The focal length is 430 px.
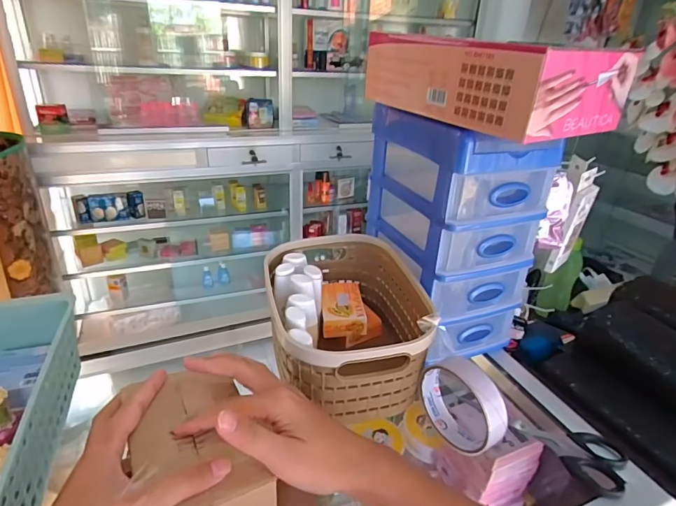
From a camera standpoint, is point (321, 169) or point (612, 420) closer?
point (612, 420)

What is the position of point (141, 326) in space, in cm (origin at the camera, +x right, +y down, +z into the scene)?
(-82.6, 31.0, 179.8)

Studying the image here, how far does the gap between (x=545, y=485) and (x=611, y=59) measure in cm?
51.3

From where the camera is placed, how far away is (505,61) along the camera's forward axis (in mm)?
325

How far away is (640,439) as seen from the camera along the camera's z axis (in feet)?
1.649

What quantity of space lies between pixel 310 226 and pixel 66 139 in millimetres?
971

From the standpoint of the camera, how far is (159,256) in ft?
5.761

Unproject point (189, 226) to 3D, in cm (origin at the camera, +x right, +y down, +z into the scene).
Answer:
(-60.7, -10.8, 175.4)

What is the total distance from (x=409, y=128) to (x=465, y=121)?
95mm

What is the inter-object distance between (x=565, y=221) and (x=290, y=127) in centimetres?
137.7

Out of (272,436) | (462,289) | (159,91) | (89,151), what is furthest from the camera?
(159,91)

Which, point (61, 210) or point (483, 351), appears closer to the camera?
point (483, 351)

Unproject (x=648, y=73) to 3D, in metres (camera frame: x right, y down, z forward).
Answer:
(0.664, -0.385, 0.915)

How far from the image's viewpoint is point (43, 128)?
1480 millimetres

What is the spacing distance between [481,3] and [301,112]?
948 mm

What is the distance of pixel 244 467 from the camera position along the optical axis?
28.6 cm

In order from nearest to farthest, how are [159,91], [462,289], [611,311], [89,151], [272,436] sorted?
[272,436] < [462,289] < [611,311] < [89,151] < [159,91]

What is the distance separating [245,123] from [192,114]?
217 mm

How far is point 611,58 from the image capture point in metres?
0.342

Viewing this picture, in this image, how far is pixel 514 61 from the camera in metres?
0.319

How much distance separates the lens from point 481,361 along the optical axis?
52.5 cm

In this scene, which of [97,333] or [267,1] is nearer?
[267,1]

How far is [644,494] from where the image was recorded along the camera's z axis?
393 millimetres
